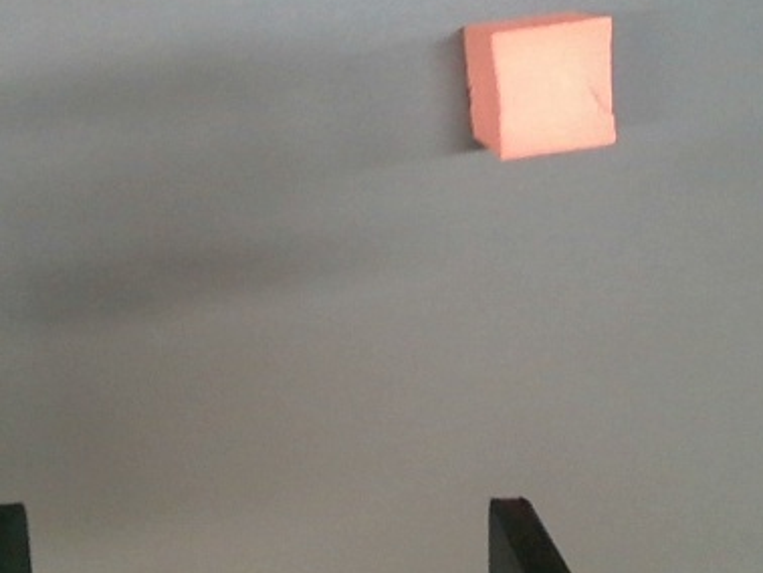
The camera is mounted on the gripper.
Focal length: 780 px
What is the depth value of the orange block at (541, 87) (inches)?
15.2
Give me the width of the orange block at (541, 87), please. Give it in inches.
3.0
